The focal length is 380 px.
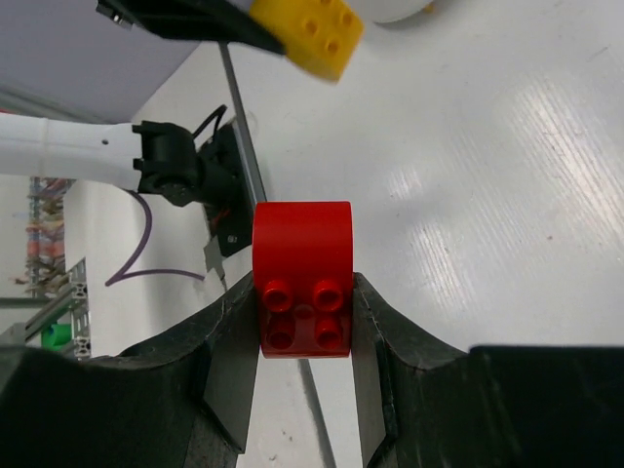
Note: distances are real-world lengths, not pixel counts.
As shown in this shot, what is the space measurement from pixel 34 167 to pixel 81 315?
515 mm

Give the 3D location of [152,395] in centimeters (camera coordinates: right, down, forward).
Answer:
(-2.3, 2.3, 5.3)

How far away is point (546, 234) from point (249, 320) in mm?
295

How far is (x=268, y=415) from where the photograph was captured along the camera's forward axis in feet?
1.517

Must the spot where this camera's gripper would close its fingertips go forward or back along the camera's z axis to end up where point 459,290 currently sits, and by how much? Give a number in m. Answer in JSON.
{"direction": "forward", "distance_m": 0.206}

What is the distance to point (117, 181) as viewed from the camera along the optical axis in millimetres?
436

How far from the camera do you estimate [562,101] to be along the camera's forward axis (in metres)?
0.327

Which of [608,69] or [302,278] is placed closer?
[302,278]

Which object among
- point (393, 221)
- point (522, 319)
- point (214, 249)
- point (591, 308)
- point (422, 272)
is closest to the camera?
point (591, 308)

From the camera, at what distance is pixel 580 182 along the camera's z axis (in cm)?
31.0

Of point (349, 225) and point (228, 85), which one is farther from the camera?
point (228, 85)

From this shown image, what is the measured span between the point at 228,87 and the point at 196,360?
0.604 meters

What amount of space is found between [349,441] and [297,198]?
0.931 ft

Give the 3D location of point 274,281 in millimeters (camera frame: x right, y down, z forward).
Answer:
(-14, 16, 122)

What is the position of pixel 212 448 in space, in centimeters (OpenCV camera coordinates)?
(-2.3, 4.7, 8.2)

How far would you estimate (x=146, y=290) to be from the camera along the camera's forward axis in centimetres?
67.7

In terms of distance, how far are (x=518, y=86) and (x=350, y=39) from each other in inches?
8.85

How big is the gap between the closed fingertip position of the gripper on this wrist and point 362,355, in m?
0.059

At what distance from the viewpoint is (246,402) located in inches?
4.41

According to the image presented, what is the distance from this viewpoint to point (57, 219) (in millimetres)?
2059

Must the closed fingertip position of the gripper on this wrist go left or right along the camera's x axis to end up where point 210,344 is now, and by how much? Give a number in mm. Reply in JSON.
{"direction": "left", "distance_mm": 17}

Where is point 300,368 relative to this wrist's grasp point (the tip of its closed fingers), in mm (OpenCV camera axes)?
(-16, 139, 296)

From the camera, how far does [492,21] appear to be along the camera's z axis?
0.374 meters

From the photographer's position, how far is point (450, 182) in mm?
375

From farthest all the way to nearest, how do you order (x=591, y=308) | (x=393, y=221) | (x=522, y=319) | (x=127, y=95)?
(x=127, y=95), (x=393, y=221), (x=522, y=319), (x=591, y=308)

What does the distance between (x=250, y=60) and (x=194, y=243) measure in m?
0.300

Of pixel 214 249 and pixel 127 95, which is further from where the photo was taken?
pixel 127 95
